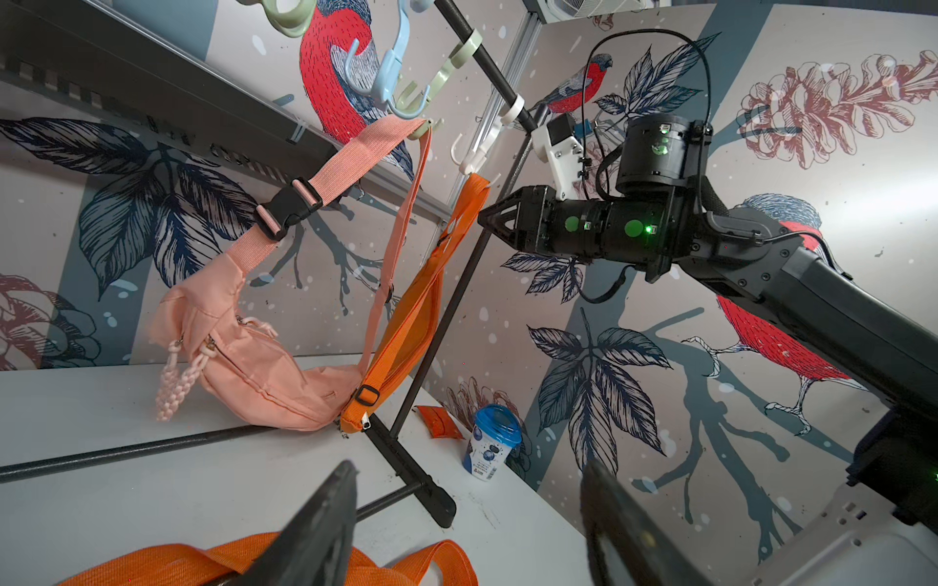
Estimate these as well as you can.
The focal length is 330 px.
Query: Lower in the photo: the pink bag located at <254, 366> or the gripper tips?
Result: the gripper tips
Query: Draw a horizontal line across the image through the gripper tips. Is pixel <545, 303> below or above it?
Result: above
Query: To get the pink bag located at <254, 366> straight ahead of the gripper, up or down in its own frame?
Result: down
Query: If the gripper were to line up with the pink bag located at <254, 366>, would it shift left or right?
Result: left
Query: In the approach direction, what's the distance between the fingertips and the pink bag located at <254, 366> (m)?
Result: 0.254
